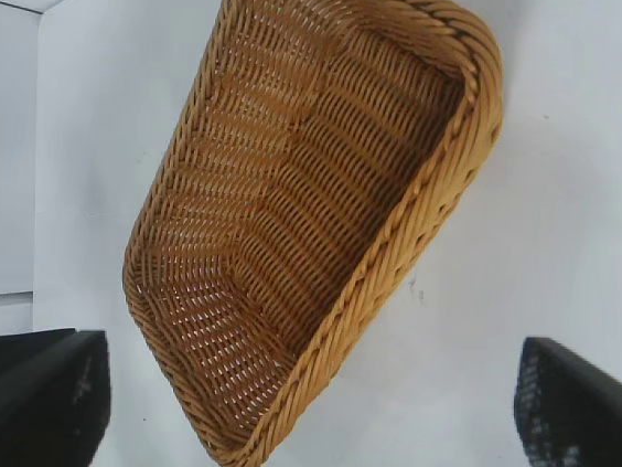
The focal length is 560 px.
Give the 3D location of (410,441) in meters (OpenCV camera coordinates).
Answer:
(0.059, 0.123, 0.338)

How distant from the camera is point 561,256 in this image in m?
0.282

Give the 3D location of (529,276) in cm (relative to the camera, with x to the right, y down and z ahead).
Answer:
(11.3, 2.2, 29.3)

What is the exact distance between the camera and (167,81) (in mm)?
515

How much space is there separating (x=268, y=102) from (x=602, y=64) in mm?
198

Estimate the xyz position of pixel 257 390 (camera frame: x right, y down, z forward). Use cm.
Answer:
(-3.4, 10.0, 36.3)

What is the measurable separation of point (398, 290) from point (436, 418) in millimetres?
76

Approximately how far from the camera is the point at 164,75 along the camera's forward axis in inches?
20.40

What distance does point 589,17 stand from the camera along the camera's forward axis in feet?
0.912

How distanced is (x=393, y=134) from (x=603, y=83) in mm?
116

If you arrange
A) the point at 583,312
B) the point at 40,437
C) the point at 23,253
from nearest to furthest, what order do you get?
the point at 40,437 → the point at 583,312 → the point at 23,253

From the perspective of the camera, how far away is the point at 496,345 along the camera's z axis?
0.304 meters

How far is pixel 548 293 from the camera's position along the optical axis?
0.286 metres

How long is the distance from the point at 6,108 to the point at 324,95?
1.637 feet

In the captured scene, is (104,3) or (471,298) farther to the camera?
(104,3)

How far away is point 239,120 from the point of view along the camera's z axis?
0.374 metres

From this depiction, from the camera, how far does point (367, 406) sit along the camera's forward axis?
0.359 metres

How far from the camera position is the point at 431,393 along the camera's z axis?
1.080ft

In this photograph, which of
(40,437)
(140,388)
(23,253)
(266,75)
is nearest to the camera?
(40,437)

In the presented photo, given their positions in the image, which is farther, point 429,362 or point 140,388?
point 140,388

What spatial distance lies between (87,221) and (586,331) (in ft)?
1.632

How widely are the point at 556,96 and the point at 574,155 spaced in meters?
0.032

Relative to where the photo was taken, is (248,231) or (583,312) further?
(248,231)
